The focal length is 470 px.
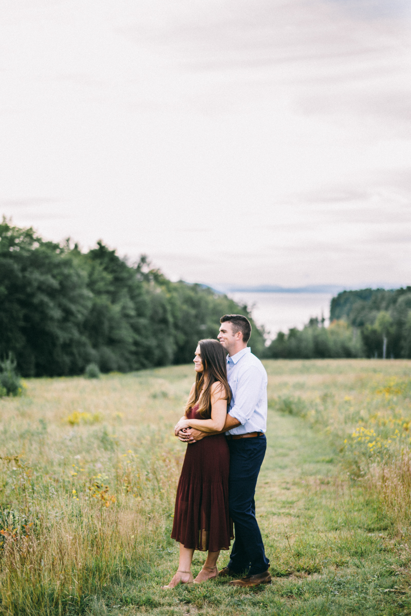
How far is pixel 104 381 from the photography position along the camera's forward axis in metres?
29.5

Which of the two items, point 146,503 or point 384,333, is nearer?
point 146,503

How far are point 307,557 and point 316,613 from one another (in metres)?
1.07

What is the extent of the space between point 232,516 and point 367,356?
262ft

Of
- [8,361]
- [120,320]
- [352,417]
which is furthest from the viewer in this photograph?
[120,320]

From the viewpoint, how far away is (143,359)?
6406 cm

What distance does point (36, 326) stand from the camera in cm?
4269

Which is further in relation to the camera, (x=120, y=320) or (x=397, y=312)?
(x=120, y=320)

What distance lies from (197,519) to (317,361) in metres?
61.3

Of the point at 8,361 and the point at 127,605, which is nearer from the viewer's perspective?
the point at 127,605

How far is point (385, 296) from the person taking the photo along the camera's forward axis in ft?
101

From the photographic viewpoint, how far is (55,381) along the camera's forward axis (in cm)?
3030

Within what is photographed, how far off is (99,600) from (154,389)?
20.4 m

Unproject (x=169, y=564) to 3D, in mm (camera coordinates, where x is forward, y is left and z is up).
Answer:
(4734, 362, -2561)

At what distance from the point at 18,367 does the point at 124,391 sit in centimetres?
2284

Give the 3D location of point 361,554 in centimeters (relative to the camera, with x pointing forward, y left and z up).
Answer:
(468, -154, -243)

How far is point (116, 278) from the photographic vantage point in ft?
209

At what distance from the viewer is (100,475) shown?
655 centimetres

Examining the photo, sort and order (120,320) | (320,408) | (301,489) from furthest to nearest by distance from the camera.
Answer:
(120,320), (320,408), (301,489)

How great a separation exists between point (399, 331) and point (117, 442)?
184ft

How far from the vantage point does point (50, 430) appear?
11133mm

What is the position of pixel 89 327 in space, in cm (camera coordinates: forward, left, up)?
(5388, 1322, -225)

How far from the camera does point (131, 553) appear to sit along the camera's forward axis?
4637 millimetres
